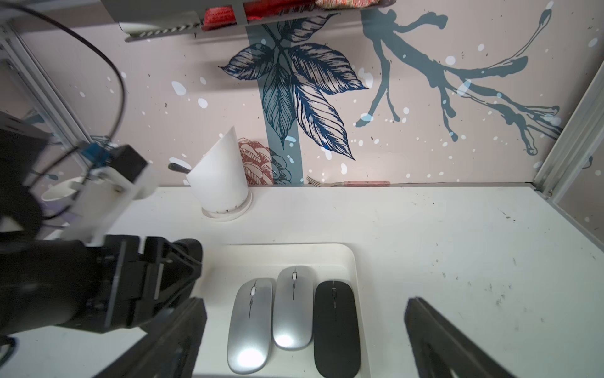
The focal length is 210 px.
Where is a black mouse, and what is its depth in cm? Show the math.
Position in the image: (334, 312)
Edge pixels: (313, 330), (358, 328)
Size in pixels = √((358 - 313)² + (330 - 328)²) = 45 px
True size ≈ 5.8 cm
Depth = focal length × true size / size in pixels = 210 × 5.8 / 45 = 27.1 cm
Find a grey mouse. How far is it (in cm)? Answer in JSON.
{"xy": [248, 347], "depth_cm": 27.8}
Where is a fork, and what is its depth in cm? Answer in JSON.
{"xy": [313, 181], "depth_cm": 61.6}
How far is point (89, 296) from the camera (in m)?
0.159
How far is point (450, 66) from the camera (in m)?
0.447
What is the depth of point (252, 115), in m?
0.540
